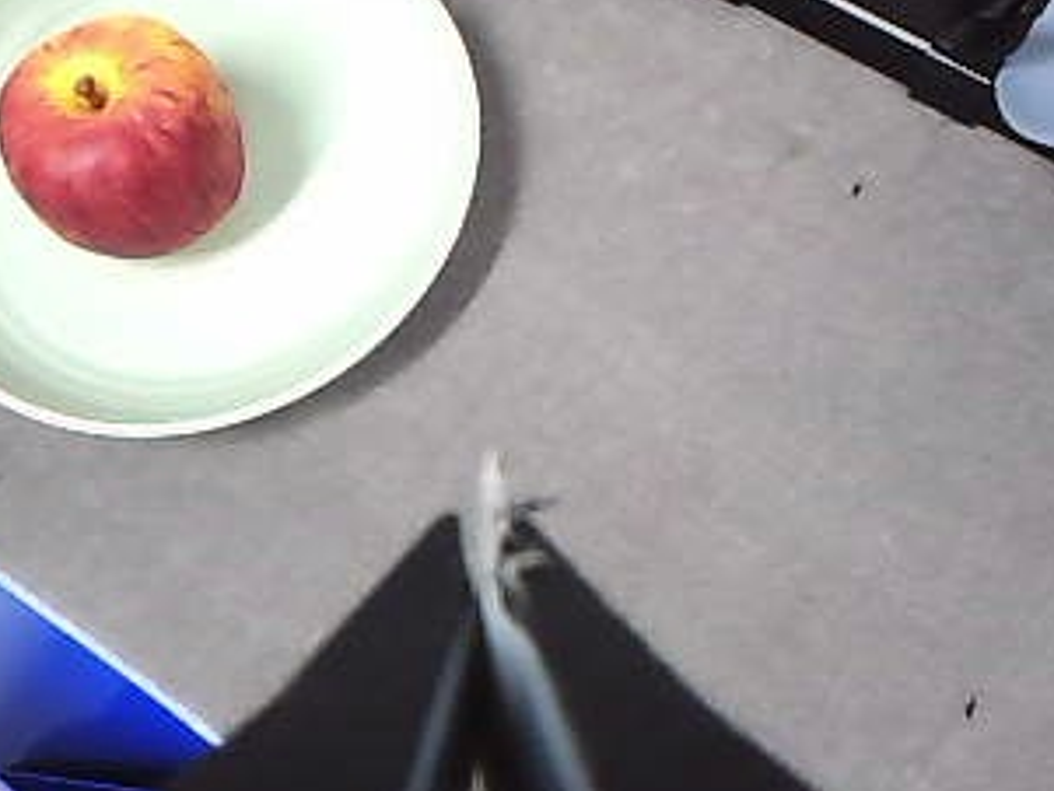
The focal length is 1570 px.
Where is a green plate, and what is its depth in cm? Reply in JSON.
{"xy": [344, 64], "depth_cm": 54.3}
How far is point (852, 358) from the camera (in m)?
0.493
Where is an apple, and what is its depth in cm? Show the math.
Location: (120, 131)
Opposite edges: (67, 30), (175, 246)
Span in the image = √((175 − 67)² + (246 − 30)²) = 241 px
Real span ≈ 7.4 cm
Distance from the camera = focal length × real span ÷ span in the image = 1570 × 7.4 ÷ 241 = 48.2 cm
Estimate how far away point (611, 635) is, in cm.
10.6
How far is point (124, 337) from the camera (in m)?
0.506
